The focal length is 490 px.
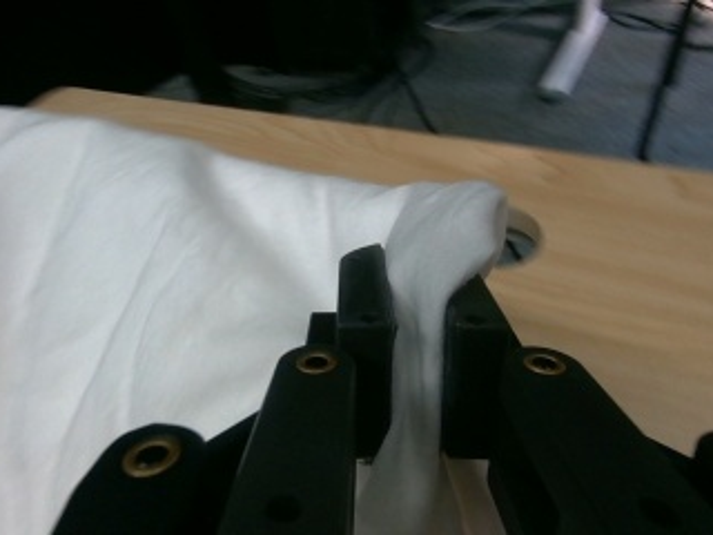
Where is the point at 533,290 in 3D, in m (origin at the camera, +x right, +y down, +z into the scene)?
(0.094, 0.012, 0.257)

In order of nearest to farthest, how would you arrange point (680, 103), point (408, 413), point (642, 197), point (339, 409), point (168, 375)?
point (339, 409) → point (408, 413) → point (168, 375) → point (642, 197) → point (680, 103)

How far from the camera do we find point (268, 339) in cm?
19.7

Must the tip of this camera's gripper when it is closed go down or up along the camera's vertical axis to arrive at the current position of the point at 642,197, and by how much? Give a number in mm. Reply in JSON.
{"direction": "up", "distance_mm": 48}

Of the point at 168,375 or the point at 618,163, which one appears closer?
the point at 168,375

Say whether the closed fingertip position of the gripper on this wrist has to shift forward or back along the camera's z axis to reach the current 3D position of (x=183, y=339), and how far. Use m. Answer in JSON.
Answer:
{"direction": "forward", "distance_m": 0.093}

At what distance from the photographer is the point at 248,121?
0.433 metres

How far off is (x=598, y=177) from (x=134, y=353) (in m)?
0.281

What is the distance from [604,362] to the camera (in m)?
0.224

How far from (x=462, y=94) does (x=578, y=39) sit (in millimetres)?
402

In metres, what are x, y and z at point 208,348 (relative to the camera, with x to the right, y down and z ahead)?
(-0.061, 0.034, 0.201)

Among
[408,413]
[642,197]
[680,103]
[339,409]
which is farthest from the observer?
[680,103]

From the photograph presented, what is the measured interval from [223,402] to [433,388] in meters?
0.127

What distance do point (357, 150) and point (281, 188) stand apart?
0.490ft

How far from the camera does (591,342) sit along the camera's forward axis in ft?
0.762

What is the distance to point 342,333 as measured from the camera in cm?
7.7

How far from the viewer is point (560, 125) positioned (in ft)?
4.201

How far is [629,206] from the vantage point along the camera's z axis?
0.928 feet

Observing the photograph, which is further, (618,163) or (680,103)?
(680,103)

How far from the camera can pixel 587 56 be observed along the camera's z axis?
1.467m

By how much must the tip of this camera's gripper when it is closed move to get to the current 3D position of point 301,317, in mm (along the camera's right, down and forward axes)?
(-31, 14, 87)

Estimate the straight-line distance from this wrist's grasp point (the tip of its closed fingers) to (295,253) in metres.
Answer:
0.111

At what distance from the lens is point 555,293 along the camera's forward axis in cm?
25.4

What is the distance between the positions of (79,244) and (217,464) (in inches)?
8.91

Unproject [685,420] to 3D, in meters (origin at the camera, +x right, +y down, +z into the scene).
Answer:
(0.137, 0.064, 0.202)

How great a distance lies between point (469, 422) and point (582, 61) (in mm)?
1641
